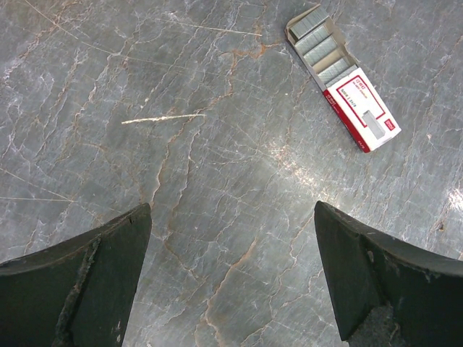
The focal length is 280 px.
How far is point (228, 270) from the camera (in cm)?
24.4
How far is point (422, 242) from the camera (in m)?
0.27
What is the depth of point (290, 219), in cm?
25.3
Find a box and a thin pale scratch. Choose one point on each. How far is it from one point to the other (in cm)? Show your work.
Box: pixel (314, 36), depth ≈ 25.7 cm
Thin pale scratch: pixel (184, 116), depth ≈ 24.2 cm
Offset in the image plane ≈ 13.9 cm
Depth offset = 25.7 - 24.2 = 1.5 cm
Straight-line distance = √(offset in the image plane² + depth offset²) = √(13.9² + 1.5²) = 14.0 cm
